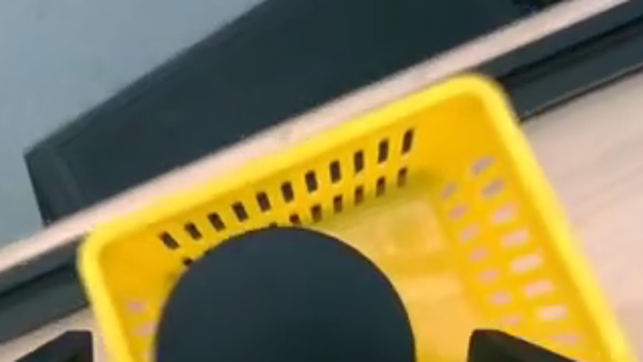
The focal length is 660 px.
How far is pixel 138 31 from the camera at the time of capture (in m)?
1.122

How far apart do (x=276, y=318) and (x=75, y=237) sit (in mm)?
120

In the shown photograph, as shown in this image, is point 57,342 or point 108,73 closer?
point 57,342

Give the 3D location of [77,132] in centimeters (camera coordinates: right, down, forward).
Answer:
(-23.6, -4.8, 61.3)

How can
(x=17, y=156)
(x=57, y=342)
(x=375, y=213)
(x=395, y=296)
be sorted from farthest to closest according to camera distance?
(x=17, y=156)
(x=375, y=213)
(x=395, y=296)
(x=57, y=342)

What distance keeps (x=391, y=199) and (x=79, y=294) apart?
10.9 centimetres

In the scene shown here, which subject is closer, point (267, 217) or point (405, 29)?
point (267, 217)

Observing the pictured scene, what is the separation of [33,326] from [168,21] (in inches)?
38.95

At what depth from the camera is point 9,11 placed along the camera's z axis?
1.135 metres

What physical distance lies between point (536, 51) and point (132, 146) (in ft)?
1.491

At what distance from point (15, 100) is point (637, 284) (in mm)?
1092

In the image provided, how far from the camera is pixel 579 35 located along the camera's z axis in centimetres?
22.6

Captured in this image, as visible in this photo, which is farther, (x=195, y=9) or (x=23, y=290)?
(x=195, y=9)

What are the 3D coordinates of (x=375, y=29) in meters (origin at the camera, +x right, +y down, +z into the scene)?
(0.046, -0.138, 0.631)

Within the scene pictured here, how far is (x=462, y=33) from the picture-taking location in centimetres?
62.9

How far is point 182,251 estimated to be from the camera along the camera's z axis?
7.48 inches

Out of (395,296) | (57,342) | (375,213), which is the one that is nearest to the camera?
(57,342)

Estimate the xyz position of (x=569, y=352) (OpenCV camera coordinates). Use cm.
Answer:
(6.3, 4.5, 17.6)

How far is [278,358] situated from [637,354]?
145mm

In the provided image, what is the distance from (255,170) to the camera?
171 mm

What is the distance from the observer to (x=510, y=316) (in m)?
0.202

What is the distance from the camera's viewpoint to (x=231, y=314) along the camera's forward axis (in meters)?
0.119

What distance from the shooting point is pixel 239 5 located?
113.2cm
